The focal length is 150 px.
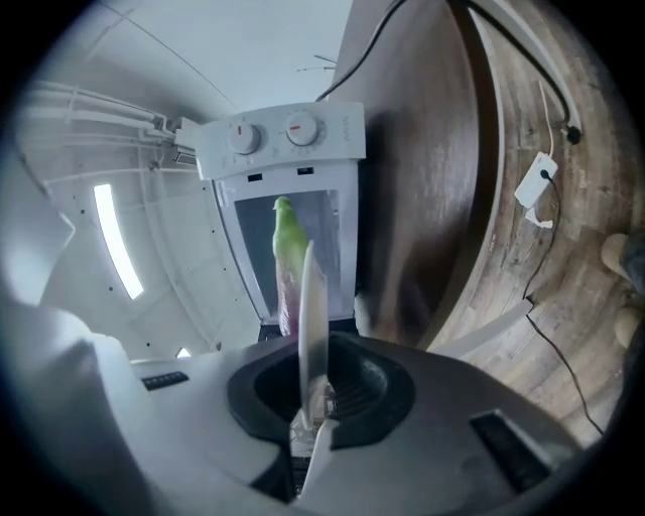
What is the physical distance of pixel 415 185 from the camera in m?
0.12

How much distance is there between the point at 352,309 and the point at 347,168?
30.0 centimetres

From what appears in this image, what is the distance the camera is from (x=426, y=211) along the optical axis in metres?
0.11

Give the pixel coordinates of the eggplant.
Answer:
[287,242]

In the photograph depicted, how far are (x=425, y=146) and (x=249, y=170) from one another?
215 mm

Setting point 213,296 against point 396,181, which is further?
point 213,296

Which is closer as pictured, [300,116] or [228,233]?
[300,116]

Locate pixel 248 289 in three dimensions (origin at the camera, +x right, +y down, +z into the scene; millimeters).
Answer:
(-163, 76, 306)

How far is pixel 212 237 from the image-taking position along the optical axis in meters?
3.18

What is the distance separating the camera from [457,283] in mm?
94

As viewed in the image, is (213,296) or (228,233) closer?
(228,233)

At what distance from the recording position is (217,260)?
3.32 m

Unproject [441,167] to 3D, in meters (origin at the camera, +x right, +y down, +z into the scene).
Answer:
(0.086, -0.063, 0.085)

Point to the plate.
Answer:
(312,302)

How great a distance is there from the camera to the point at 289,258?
0.364 ft

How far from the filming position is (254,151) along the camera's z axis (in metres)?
0.17

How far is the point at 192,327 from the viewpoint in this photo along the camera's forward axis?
7.579 feet

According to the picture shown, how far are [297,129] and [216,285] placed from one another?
4082 millimetres

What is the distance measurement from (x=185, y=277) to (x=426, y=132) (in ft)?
11.77
